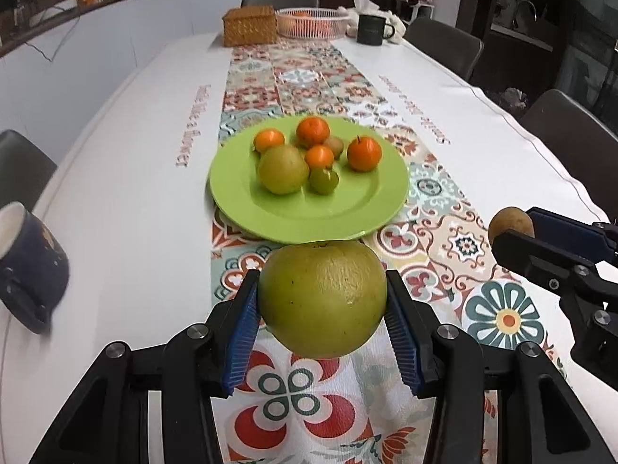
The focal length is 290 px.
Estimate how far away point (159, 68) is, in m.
0.63
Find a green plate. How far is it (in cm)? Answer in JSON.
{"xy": [373, 195], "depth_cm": 30.1}
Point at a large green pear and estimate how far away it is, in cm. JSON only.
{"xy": [323, 298], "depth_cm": 8.4}
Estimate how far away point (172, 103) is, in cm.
46.8
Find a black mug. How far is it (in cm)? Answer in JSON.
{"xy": [372, 28], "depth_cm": 76.5}
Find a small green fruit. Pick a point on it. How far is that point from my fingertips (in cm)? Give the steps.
Where the fingertips would meet: at (321, 278), depth: about 13.1 cm
Small green fruit: at (324, 180), depth: about 29.4 cm
Ahead = object depth - fingertip depth = 29.4 - 13.1 = 16.3 cm
Right of the fingertips: about 0.3 cm
Down from the fingertips: about -5.6 cm
Straight-line distance = sqrt(ahead^2 + right^2 + down^2) = sqrt(16.3^2 + 0.3^2 + (-5.6)^2) = 17.2 cm
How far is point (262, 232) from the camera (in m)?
0.24
